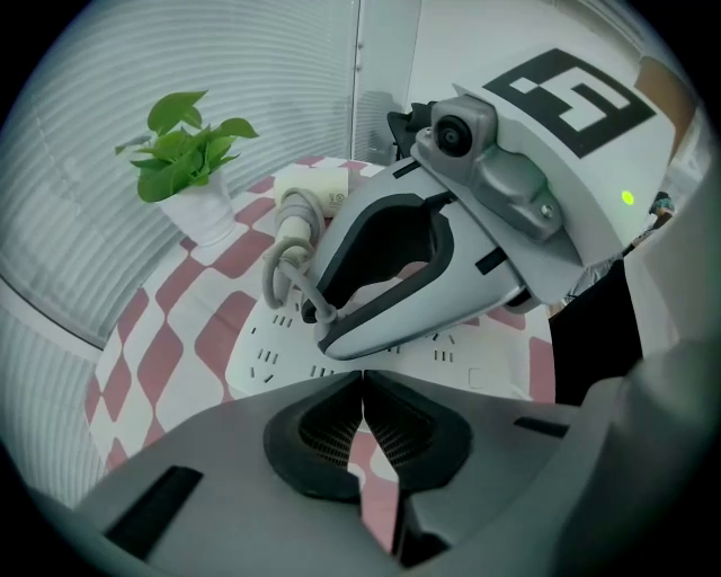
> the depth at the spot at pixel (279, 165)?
425 mm
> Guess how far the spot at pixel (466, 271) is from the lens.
79 mm
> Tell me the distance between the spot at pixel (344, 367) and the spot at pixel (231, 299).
153 mm
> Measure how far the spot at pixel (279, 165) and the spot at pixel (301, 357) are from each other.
571 mm
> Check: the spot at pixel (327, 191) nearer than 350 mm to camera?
yep
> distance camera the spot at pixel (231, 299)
165 mm
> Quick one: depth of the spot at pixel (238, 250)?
206 mm
